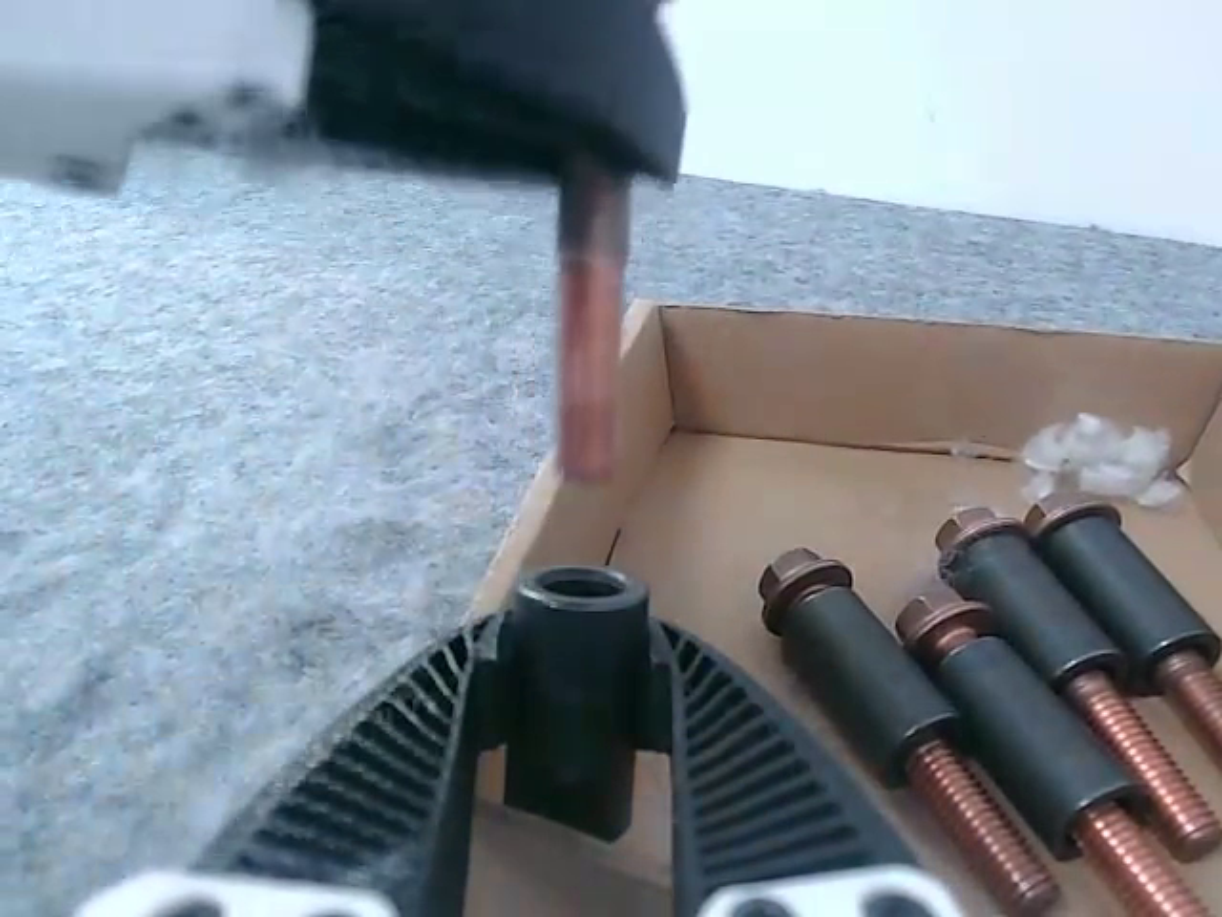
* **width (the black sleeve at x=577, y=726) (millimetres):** 20
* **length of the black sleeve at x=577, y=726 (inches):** 1.4
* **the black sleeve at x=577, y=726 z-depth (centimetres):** 11.5
